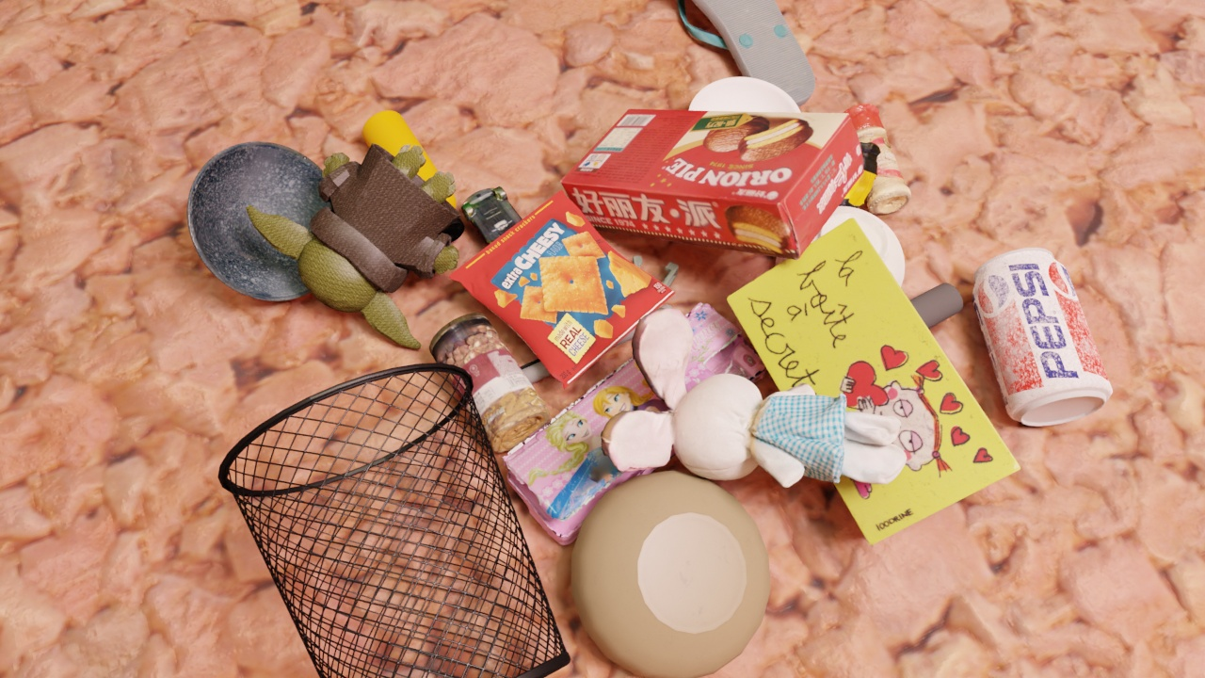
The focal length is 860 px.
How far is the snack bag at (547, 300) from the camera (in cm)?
73.8
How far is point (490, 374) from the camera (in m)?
0.679
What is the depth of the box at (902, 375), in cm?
66.9
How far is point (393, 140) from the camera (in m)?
0.785
